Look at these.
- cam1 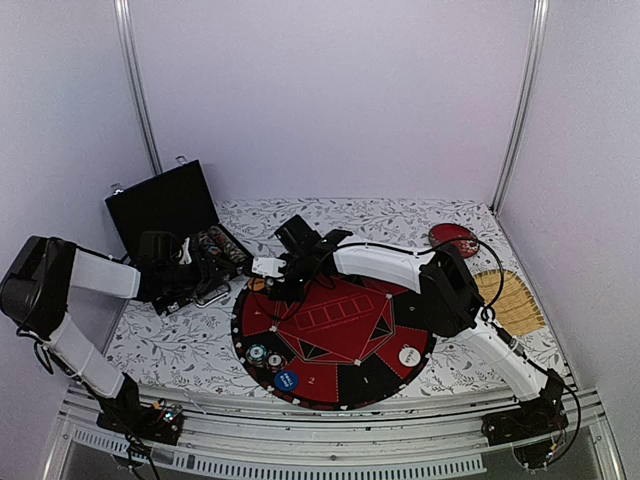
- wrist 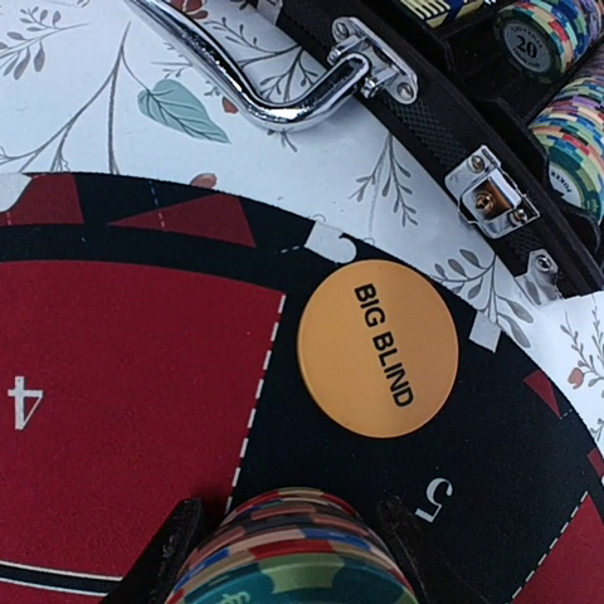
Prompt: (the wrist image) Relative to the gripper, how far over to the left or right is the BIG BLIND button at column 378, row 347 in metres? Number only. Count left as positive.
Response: -0.024

